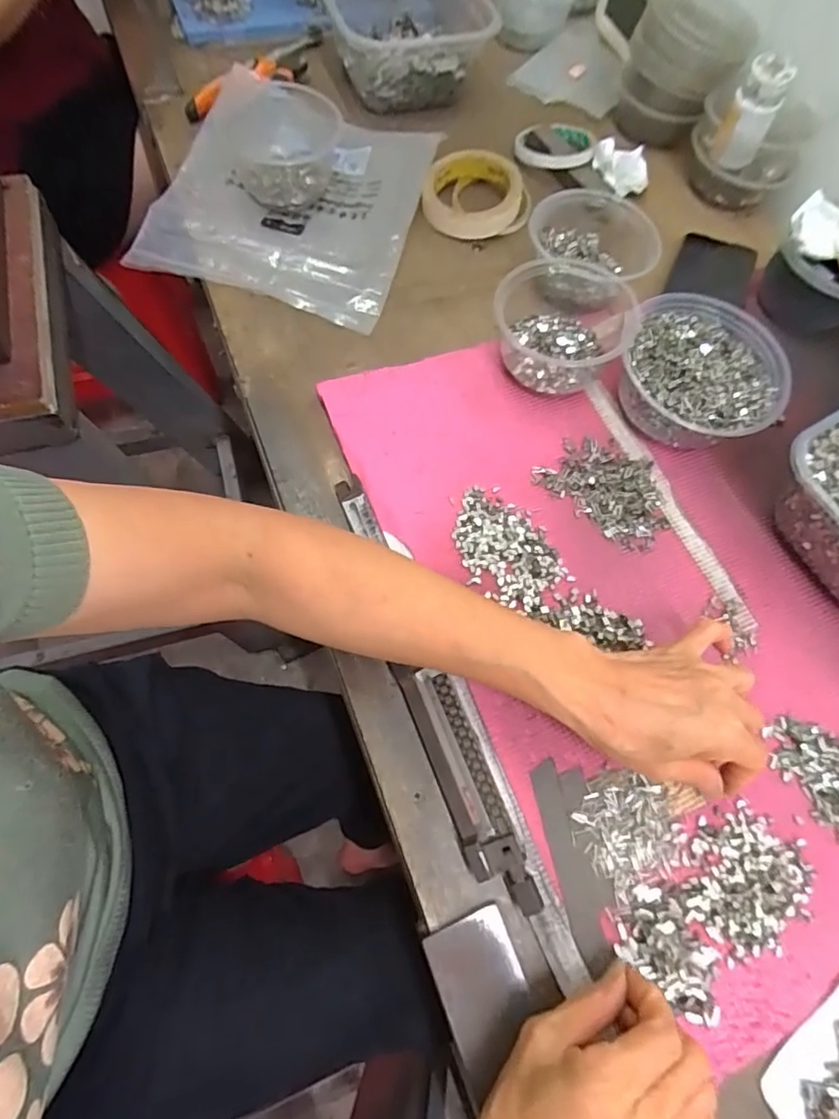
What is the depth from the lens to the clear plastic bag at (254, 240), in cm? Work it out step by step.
Opposite edges: (153, 203), (392, 284)
True span across the line of sight ≈ 24.7 cm
Span in the image = sqrt((392 - 153)^2 + (284 - 203)^2) = 252 px
Focal length ≈ 570 px
Distance from the camera = focal length * true span / span in the image = 570 * 24.7 / 252 = 55.9 cm
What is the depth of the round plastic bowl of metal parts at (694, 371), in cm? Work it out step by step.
Opposite edges: (619, 377), (791, 377)
True span across the line of sight ≈ 14.4 cm
Span in the image = 791 - 619 = 172 px
Distance from the camera = focal length * true span / span in the image = 570 * 14.4 / 172 = 47.7 cm
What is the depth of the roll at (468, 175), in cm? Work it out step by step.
Opposite edges: (421, 202), (529, 202)
True span across the line of sight ≈ 11.1 cm
Span in the image = 529 - 421 = 108 px
Distance from the camera = focal length * true span / span in the image = 570 * 11.1 / 108 = 58.6 cm
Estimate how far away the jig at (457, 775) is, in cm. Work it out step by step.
Opposite edges: (427, 673), (525, 914)
True span across the line of sight ≈ 16.6 cm
Span in the image = sqrt((525 - 427)^2 + (914 - 673)^2) = 260 px
Distance from the camera = focal length * true span / span in the image = 570 * 16.6 / 260 = 36.4 cm
